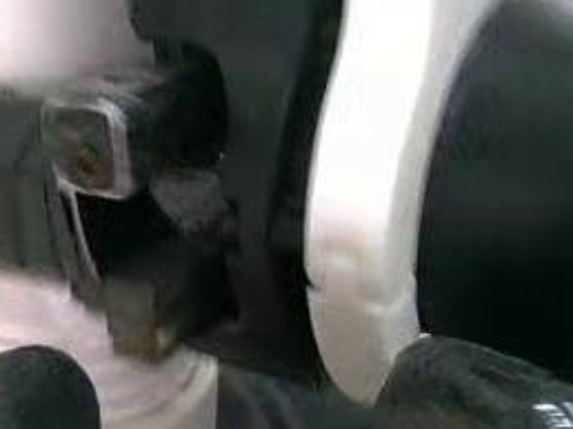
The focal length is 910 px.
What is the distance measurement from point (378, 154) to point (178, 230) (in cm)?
3.1

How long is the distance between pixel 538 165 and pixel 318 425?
4.71 inches

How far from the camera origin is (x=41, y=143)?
0.104 metres

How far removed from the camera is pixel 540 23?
97 millimetres

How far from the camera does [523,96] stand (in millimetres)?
93

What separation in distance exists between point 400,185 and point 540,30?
0.021 m

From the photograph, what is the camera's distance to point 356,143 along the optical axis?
91 millimetres

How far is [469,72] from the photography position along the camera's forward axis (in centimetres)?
9.6

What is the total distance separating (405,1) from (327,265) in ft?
0.086

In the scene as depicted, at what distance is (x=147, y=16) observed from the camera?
4.51 inches

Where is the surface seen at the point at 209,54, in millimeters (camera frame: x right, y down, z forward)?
(-9, -18, 108)

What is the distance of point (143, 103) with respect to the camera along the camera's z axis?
0.100 metres

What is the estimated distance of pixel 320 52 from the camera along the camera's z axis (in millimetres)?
98

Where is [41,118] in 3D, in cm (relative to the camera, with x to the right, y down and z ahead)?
(-2.8, -1.1, 10.3)

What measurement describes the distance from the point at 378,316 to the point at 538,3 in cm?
3.6

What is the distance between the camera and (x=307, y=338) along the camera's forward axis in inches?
4.10

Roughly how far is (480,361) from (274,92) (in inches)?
1.38

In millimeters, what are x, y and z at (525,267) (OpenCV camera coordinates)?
(23, 5, 92)
